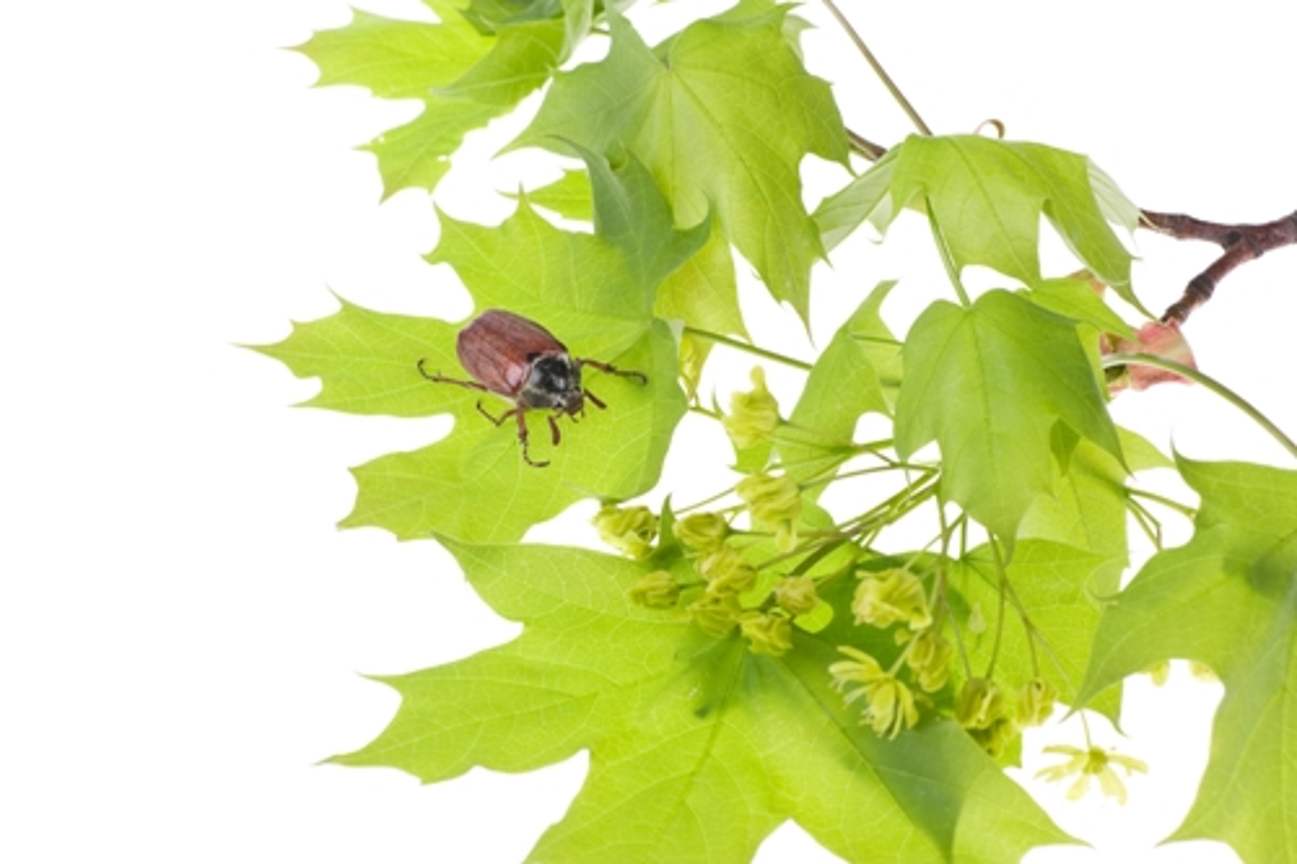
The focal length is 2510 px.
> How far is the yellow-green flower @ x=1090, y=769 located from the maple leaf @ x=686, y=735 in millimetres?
About 57 millimeters
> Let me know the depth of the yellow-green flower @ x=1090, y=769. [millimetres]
About 353 millimeters
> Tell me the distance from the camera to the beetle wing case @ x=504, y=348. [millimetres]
About 379 millimeters
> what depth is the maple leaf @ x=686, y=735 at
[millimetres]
About 352 millimeters
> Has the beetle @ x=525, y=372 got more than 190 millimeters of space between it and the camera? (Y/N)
Y
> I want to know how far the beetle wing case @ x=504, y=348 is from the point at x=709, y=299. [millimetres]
About 44 millimeters
